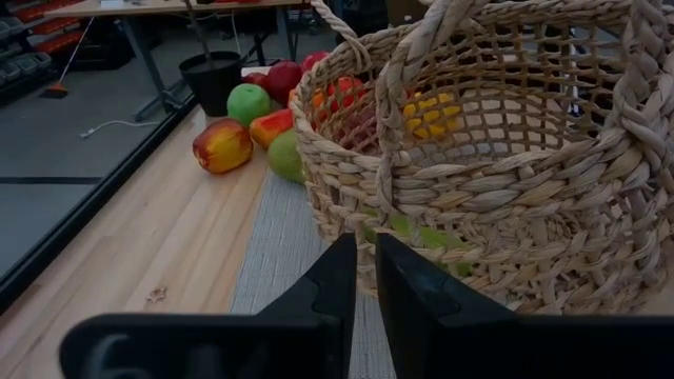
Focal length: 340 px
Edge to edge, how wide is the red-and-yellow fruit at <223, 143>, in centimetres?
8.4
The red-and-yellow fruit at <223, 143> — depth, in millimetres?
510
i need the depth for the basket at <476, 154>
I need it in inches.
17.2
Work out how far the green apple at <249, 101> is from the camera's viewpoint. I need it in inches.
23.6
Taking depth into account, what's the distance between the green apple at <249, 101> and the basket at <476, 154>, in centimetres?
39.0
